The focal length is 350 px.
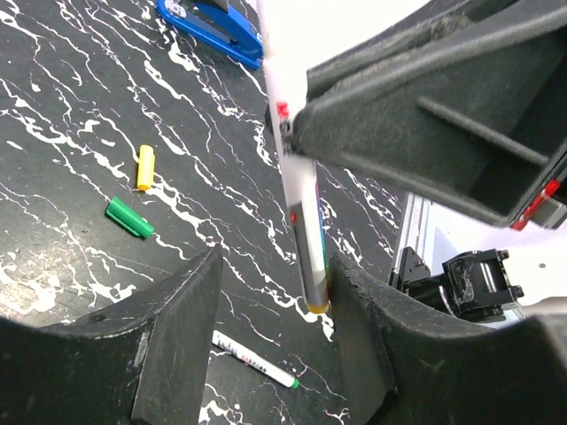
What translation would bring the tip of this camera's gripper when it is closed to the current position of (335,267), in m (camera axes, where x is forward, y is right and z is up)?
(-0.022, 0.023, -0.001)

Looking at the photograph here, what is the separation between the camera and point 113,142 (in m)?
0.31

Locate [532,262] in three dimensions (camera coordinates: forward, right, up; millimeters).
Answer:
(397, 295, -55)

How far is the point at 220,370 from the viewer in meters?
0.29

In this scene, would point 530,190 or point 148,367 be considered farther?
point 530,190

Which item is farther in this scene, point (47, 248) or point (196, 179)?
point (196, 179)

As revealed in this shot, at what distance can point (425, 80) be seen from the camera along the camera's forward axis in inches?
3.56

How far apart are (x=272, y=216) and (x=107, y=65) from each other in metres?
0.23

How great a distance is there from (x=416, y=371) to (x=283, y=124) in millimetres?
63

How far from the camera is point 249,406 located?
29.5 cm

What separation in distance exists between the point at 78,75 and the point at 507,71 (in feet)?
1.11

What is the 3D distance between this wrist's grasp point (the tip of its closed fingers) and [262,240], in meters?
0.23

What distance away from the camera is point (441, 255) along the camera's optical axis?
2.208 feet

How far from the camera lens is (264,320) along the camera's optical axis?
34.0cm

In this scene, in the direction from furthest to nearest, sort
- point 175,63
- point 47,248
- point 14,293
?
point 175,63, point 47,248, point 14,293

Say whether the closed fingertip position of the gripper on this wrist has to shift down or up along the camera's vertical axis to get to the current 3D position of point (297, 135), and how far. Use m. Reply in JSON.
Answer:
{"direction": "up", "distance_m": 0.039}

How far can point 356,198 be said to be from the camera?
54.8 cm

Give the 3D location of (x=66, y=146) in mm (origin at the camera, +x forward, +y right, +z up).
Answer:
(280, -171, 56)

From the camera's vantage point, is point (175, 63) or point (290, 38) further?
point (175, 63)

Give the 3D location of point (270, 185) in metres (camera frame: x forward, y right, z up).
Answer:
(0.426, -0.008, 0.036)

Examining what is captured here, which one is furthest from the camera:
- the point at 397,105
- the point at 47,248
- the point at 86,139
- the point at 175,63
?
the point at 175,63

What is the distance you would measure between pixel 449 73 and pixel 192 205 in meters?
0.28

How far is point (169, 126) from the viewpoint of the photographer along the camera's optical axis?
358 mm

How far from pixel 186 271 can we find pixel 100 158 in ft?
0.74

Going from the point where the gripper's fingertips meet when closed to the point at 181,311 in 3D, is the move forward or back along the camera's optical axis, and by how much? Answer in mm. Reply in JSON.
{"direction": "back", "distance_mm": 58}

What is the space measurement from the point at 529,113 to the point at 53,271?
0.915 feet

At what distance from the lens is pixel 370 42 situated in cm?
10.3
